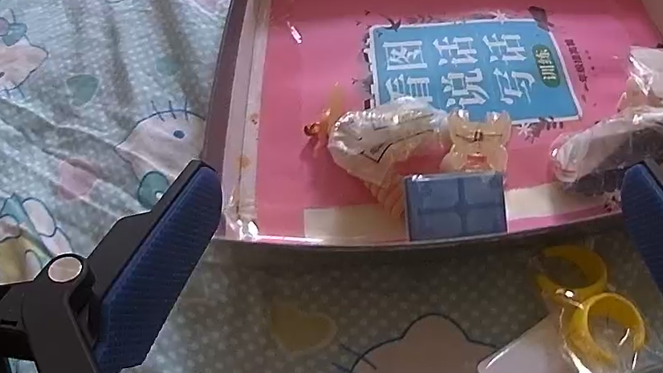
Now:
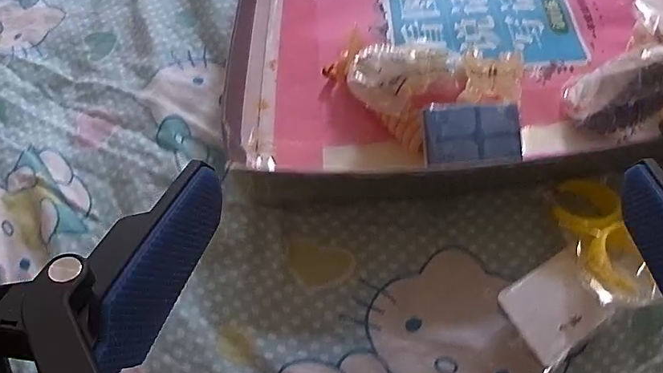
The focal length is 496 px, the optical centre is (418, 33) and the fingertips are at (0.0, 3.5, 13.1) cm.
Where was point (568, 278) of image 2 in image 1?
[549, 347]
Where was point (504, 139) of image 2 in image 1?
[488, 211]
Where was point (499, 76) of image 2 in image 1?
[485, 140]
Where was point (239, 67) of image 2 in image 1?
[220, 122]
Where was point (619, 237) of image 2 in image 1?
[603, 307]
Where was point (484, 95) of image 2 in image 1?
[469, 158]
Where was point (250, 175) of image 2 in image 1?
[230, 243]
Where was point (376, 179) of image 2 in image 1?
[357, 250]
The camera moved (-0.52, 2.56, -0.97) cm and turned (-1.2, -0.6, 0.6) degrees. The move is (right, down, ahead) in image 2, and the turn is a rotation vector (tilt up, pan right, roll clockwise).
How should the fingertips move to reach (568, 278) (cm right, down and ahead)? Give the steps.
In image 1: (549, 347)
Lens distortion: too large to triangulate
Estimated depth ≈ 19.2 cm
Right of the camera ≈ 6.6 cm
Down from the camera ≈ 10.8 cm
From the fingertips = (right, down, depth) - fingertips = (6.6, 10.8, 19.2) - (0.0, 3.5, 13.1) = (6.6, 7.3, 6.1) cm
If I closed now, would that point be between the fingertips? no
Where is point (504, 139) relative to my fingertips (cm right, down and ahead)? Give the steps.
In image 1: (488, 211)
Lens distortion: too large to triangulate
Estimated depth ≈ 21.9 cm
Right of the camera ≈ 3.9 cm
Down from the camera ≈ 4.8 cm
From the fingertips = (right, down, depth) - fingertips = (3.9, 4.8, 21.9) - (0.0, 3.5, 13.1) = (3.9, 1.3, 8.8) cm
If I closed now, would that point be between the fingertips? no
